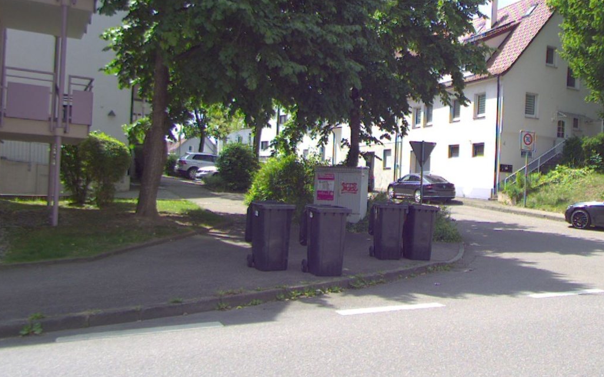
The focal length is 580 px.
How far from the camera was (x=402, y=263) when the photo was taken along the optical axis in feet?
32.4

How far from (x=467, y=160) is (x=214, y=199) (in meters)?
17.2

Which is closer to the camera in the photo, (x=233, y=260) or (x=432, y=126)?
(x=233, y=260)

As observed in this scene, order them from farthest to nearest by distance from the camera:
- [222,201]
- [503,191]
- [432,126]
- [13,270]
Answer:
[432,126], [503,191], [222,201], [13,270]

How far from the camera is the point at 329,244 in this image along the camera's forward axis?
8.78 metres

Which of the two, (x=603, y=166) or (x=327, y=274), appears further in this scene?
(x=603, y=166)

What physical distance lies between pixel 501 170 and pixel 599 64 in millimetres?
7428

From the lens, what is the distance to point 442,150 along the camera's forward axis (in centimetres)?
3366

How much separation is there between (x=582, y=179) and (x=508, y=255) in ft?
54.4

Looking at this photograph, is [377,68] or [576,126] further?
[576,126]

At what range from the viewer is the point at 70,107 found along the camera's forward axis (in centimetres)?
1325

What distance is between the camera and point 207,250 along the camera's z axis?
1012 centimetres

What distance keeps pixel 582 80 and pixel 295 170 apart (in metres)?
15.9

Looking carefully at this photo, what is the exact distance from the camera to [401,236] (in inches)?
430

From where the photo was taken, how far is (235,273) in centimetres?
811

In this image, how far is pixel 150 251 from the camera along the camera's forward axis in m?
9.78

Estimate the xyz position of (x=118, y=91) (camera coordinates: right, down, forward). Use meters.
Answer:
(-7.60, -3.92, 25.51)

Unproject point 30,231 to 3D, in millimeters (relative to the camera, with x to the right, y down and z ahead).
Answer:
(-4623, 706, 10663)

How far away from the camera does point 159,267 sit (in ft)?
28.0

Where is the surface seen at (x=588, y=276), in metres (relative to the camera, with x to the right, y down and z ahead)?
(4.86, 1.44, 9.32)

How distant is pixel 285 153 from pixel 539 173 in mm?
14287

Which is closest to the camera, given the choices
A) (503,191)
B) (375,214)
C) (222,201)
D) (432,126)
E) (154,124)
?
(375,214)

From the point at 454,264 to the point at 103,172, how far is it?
10.7 metres
